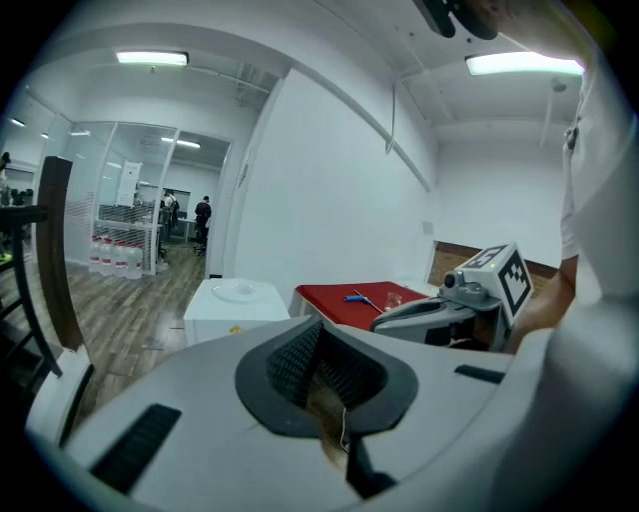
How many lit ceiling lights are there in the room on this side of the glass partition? Two lit lights
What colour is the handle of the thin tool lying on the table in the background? The handle is blue.
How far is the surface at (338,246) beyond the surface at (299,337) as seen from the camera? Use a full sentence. The camera's distance to the surface at (338,246) is greater than its distance to the surface at (299,337) by 99.9 centimetres.
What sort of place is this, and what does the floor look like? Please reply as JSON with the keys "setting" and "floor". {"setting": "indoor workspace with white walls and a glass partition", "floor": "wood-look planks"}
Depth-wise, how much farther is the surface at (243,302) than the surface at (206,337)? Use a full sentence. The depth gap between the surface at (206,337) and the farther surface at (243,302) is 10.3 centimetres.
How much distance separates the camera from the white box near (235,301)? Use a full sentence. From the lens, the white box near (235,301) is about 40.2 centimetres away.
